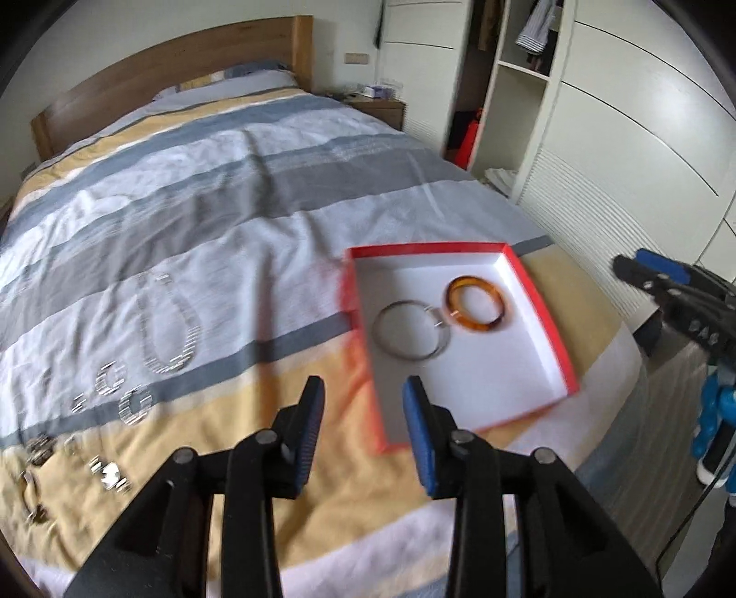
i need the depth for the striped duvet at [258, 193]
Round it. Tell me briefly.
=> The distance from the camera to the striped duvet at [258, 193] is 40 cm.
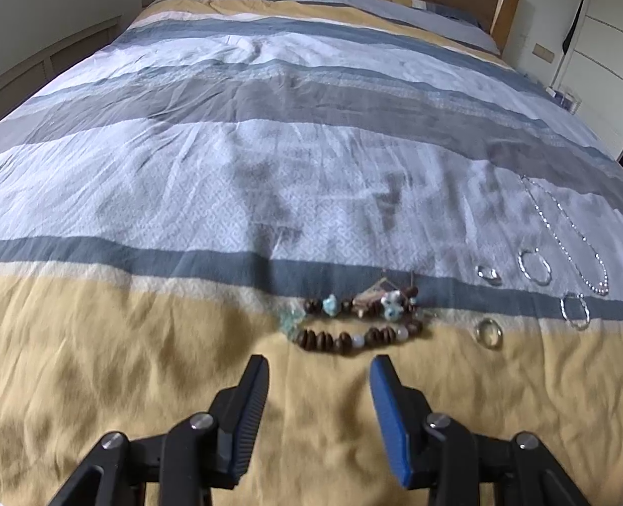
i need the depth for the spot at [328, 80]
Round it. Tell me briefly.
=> The distance from the camera to the spot at [328, 80] is 42 cm.
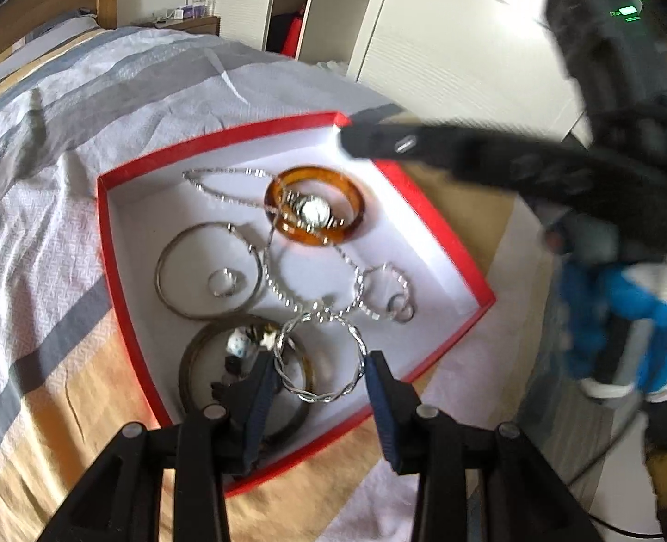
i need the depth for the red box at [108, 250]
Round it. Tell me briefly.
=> The distance from the camera to the red box at [108, 250] is 12 cm.
